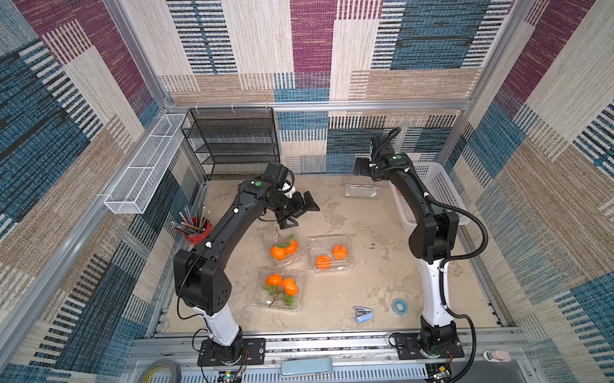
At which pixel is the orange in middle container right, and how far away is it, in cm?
(339, 251), 91.3 cm
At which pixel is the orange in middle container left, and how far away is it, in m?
(323, 261), 0.888 m
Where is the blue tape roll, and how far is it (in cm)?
(399, 307), 83.0 cm
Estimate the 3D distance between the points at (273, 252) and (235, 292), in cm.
19.3
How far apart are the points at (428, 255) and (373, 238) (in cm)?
39.3
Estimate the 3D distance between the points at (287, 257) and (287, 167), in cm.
51.1
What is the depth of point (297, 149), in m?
1.157
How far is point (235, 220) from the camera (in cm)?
52.5
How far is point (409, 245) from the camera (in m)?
0.663
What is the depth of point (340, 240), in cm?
92.7
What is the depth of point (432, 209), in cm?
60.3
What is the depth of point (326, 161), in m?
1.212
